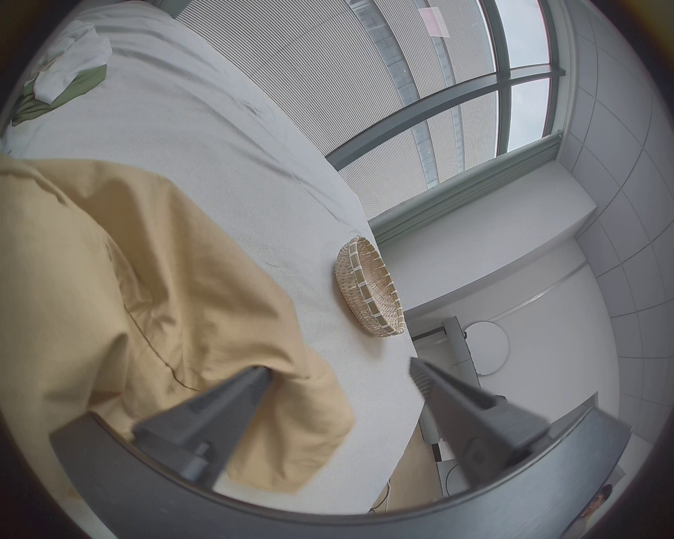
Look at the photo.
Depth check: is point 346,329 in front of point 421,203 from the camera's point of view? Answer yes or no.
Yes
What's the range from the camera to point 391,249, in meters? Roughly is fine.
1.90 m
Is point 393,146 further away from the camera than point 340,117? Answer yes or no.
Yes
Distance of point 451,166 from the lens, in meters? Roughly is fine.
1.31 m
